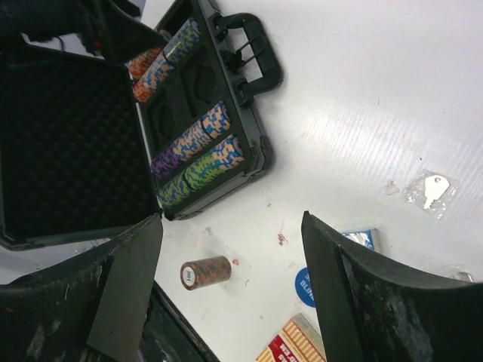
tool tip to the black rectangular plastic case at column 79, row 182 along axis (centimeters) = 21.0
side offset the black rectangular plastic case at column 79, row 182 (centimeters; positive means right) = -24.3
